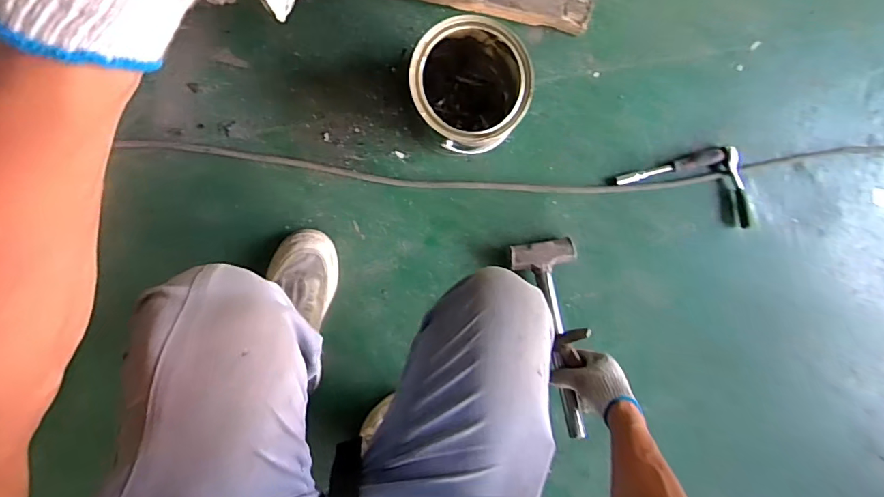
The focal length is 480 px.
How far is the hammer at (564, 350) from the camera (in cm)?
76.4
